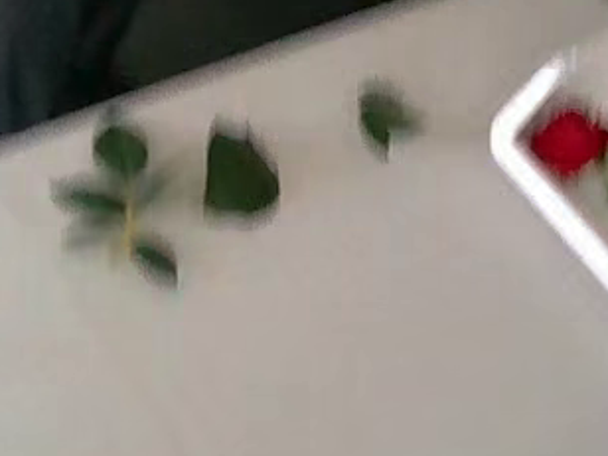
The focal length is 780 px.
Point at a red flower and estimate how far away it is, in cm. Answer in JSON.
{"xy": [569, 143], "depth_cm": 79.5}
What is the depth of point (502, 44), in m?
0.946
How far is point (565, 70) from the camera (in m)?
0.757
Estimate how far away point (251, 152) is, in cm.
67.5
